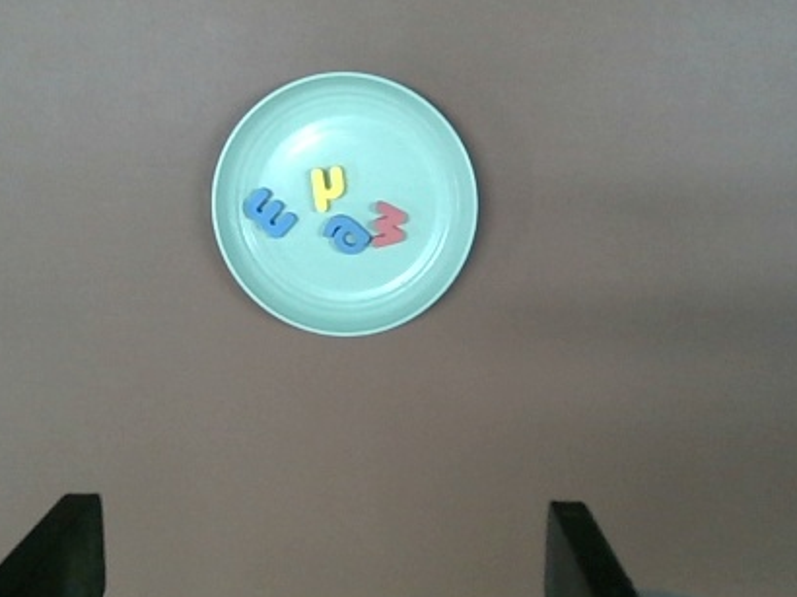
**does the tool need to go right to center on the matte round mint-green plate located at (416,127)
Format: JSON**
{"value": true}

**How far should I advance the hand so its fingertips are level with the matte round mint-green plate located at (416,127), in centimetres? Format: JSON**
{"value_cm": 42.0}

